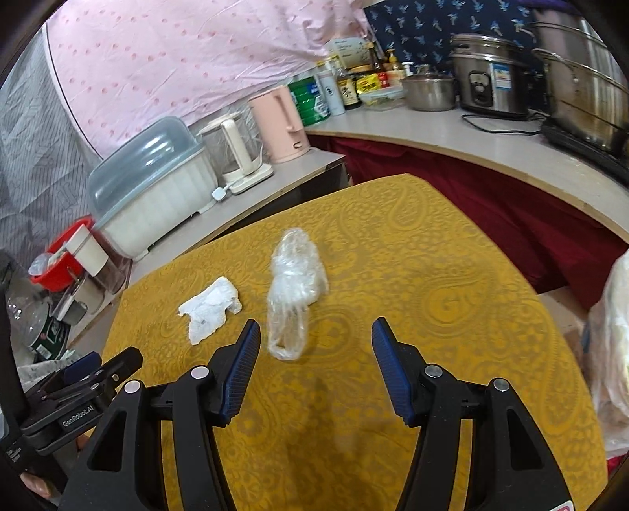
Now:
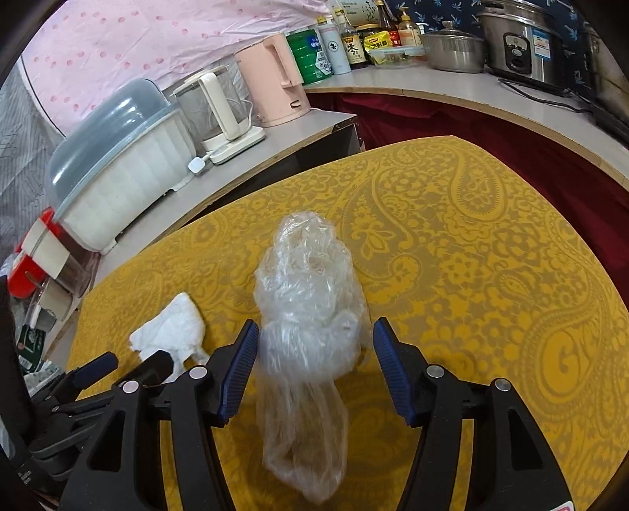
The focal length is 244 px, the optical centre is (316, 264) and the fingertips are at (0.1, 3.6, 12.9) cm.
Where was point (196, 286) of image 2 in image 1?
[230, 274]
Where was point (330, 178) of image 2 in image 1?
[316, 208]
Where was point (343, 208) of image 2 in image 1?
[321, 228]
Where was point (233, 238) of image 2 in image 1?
[254, 246]
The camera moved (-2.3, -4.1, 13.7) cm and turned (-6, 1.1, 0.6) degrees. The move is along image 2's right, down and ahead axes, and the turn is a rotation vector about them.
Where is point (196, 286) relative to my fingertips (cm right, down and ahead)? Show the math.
Match in image 1: (230, 274)
Lens distortion: small
Without the rotation = (230, 274) rotated by (6, -1.1, -0.6) degrees = (225, 249)
Disparity in y = 249 - 286 = -37 px
Pixels from centre = 249 - 264 = -15 px
Depth = (focal length * move down - pixels from centre * move ahead) / disparity = (244 * (-4.1) - (-15) * 13.7) / (-37) = (-1000.4 - (-205.5)) / (-37) = -794.9 / (-37) = 21.5 cm
Right of the camera ≈ -11.6 cm
Down from the camera ≈ 2.1 cm
From the fingertips = (right, down, depth) - fingertips = (-11.6, 2.1, 21.5) - (0.1, 3.6, 12.9) = (-11.7, -1.5, 8.6) cm
Would closing now pinch that exact spot? no
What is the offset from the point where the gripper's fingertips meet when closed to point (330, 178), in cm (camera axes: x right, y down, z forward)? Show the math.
Match in image 1: (316, 208)
Lens distortion: small
Without the rotation = (316, 208) rotated by (6, -1.1, -0.6) degrees = (310, 180)
Disparity in x = 310 - 330 = -20 px
Pixels from centre = 310 - 316 = -6 px
Depth = (focal length * move right - pixels from centre * move ahead) / disparity = (244 * (-2.3) - (-6) * 13.7) / (-20) = (-561.2 - (-82.2)) / (-20) = -479 / (-20) = 23.9 cm
Right of the camera ≈ 1.5 cm
Down from the camera ≈ -8.8 cm
From the fingertips = (right, down, depth) - fingertips = (1.5, -8.8, 23.9) - (0.1, 3.6, 12.9) = (1.4, -12.4, 11.0) cm
Would closing now pinch that exact spot? no
